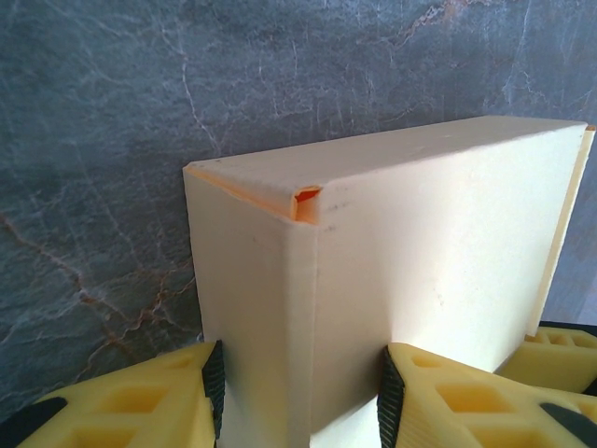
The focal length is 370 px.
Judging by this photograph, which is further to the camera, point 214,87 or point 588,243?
point 588,243

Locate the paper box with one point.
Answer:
[420,243]

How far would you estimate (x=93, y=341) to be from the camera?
0.083 metres

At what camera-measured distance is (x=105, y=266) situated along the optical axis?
0.080 meters

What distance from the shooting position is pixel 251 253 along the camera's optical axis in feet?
0.226

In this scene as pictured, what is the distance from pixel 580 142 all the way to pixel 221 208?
14.9 centimetres

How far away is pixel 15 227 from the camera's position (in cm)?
6.7

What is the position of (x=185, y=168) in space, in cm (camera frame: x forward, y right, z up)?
(8.3, -2.5, 1.3)

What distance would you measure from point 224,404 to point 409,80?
119 mm

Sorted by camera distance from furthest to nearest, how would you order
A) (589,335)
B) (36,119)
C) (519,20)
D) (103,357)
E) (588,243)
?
(588,243)
(589,335)
(519,20)
(103,357)
(36,119)

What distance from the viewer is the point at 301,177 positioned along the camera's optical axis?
0.216 feet

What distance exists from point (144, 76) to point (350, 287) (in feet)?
0.193

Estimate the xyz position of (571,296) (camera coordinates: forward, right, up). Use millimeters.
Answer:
(465, 355, -91)

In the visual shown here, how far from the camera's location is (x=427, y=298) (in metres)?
0.096

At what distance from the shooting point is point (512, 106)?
7.30 inches

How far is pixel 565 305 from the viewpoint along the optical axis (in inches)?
18.07

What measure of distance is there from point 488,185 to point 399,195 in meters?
0.042

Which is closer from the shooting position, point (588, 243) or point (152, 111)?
point (152, 111)
